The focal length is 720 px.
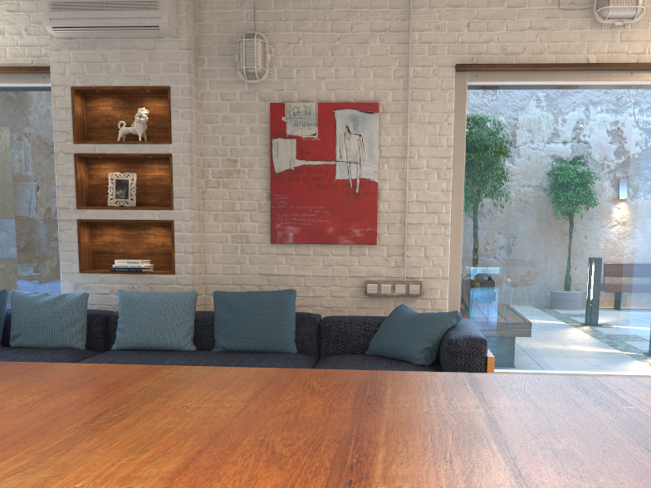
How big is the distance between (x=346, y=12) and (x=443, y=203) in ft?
4.68

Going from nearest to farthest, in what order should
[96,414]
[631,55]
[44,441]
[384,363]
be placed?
[44,441]
[96,414]
[384,363]
[631,55]

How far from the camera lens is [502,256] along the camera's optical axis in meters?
5.10

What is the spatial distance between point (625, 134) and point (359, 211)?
1878 mm

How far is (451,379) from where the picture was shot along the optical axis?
112 cm

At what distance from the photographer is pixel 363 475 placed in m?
0.65

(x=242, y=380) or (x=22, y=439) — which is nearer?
(x=22, y=439)

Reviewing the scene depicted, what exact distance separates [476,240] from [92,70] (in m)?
2.85

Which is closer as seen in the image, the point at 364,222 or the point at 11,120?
the point at 364,222

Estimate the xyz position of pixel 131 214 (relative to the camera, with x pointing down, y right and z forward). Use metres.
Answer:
(-0.19, -1.33, 5.12)

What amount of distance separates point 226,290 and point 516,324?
2.09 meters

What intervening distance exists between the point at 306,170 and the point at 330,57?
764 millimetres

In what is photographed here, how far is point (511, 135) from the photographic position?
16.7 ft

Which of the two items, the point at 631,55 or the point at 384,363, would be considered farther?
the point at 631,55

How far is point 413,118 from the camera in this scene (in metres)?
5.08

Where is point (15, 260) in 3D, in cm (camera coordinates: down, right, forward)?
(13, -230, 550)

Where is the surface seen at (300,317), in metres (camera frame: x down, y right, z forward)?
(0.48, -0.17, 4.74)

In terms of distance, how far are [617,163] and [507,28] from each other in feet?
3.83

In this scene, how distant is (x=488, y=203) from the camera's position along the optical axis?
201 inches

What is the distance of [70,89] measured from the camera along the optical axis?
5162 mm

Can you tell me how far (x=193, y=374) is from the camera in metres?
1.15

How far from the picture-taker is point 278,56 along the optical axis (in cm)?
518

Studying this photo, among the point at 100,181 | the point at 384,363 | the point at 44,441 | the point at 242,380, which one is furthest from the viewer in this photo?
the point at 100,181
